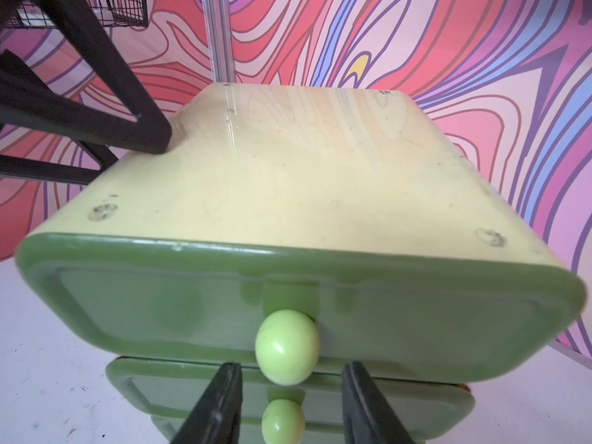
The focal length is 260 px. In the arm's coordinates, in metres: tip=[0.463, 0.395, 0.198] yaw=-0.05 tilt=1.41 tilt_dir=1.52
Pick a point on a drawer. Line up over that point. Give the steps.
Drawer: pixel (161, 388)
Spot straight below the gripper: (299, 377)
Error right in the image: about -0.066 m
Error up in the image: about 0.013 m, ignoring height (the point only appears below the landing spot because of the viewpoint)
Image right, in the arm's axes = (cos(yaw), sin(yaw)) = (cos(-0.05), sin(-0.05)) = (0.999, -0.050)
Image up, in the arm's axes = (-sin(yaw), cos(yaw)) = (0.050, 0.999)
Move = error right * image right + error up * image up = -0.066 * (0.999, -0.050) + 0.013 * (0.050, 0.999) = (-0.065, 0.016) m
New position = tip + move = (0.463, 0.395) + (-0.065, 0.016) = (0.398, 0.411) m
Length of the move = sqrt((-0.065)^2 + 0.016^2) = 0.067 m
Lined up to begin with (within 0.02 m)? 0.067 >= 0.02, so no
